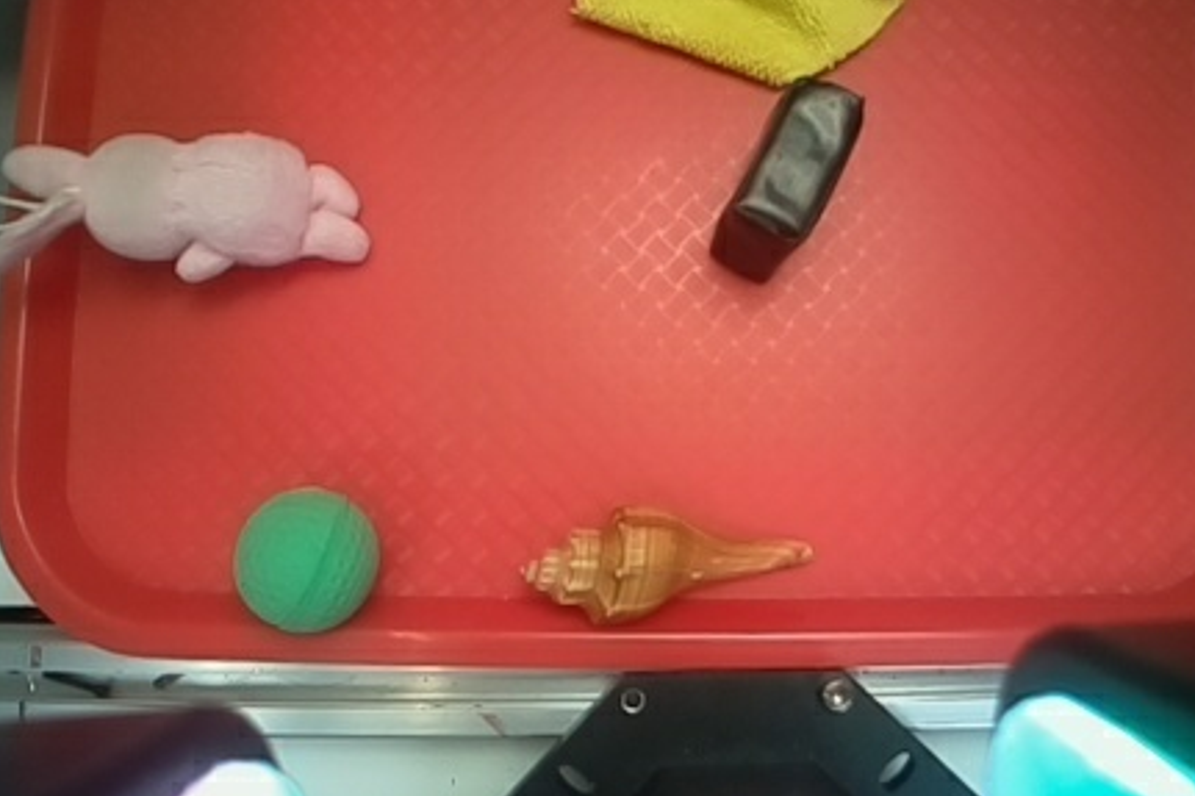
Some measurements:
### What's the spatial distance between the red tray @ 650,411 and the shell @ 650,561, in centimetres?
5.0 centimetres

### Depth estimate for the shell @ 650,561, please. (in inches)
10.1 inches

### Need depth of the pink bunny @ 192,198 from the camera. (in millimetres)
250 millimetres

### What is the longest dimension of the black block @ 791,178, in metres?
0.062 metres

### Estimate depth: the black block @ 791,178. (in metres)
0.256 metres

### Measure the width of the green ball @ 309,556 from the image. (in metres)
0.040 metres

